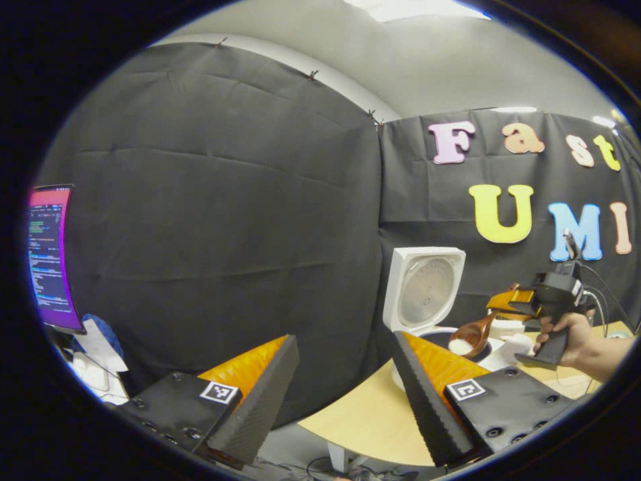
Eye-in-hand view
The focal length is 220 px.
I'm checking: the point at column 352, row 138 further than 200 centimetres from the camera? nope
